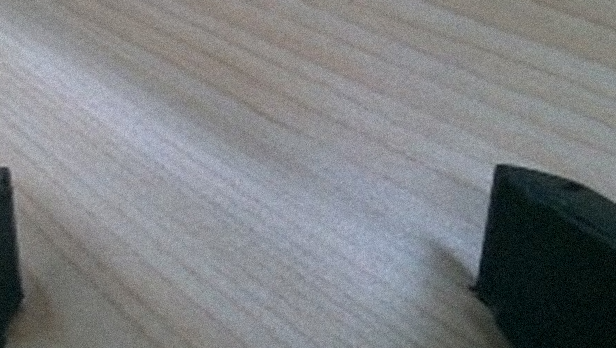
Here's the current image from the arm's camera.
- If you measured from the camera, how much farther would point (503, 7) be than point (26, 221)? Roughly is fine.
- 52 mm
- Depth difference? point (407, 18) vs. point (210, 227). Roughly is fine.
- 39 mm
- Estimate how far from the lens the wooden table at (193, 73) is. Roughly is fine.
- 156 mm
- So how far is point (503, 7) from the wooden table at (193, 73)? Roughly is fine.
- 91 mm
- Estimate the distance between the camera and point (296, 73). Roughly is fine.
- 161 mm
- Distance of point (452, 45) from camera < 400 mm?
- Yes
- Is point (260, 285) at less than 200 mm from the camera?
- Yes
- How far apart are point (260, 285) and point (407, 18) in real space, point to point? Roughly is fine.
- 89 mm
